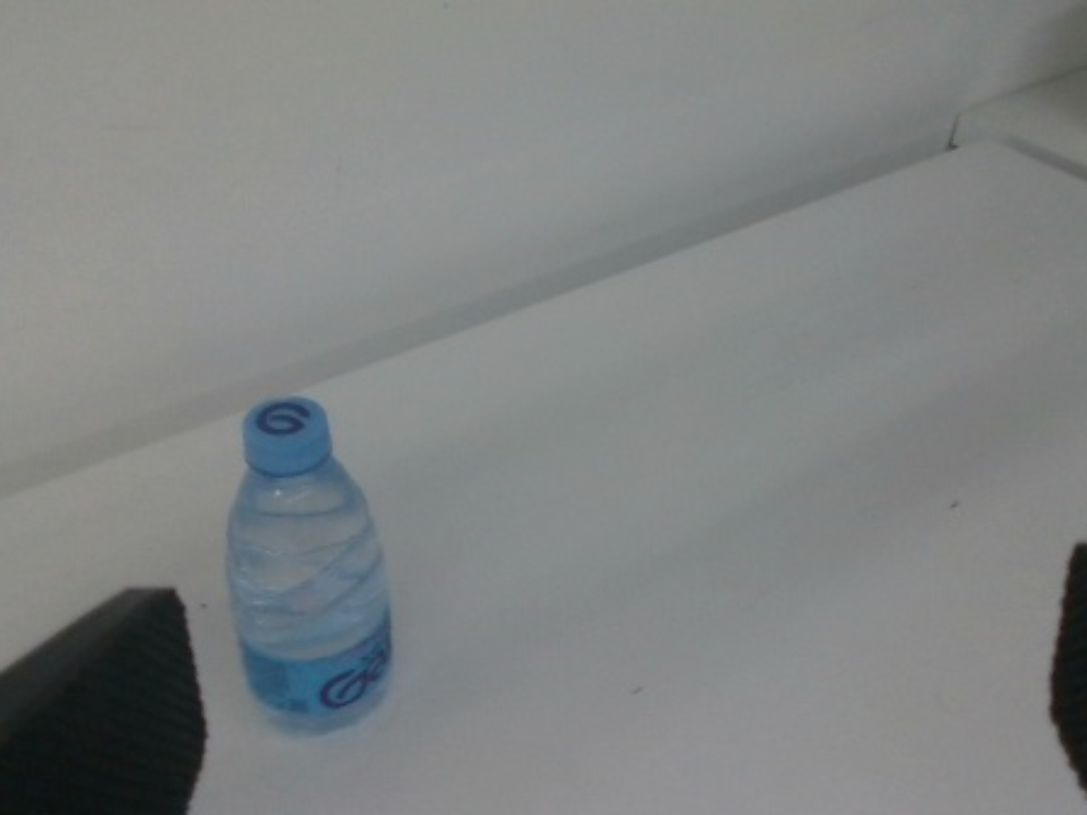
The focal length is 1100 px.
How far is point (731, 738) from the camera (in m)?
0.496
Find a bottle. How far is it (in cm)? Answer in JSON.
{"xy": [302, 563], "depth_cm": 43.5}
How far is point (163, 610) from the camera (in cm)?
11.5
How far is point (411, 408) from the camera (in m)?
0.667
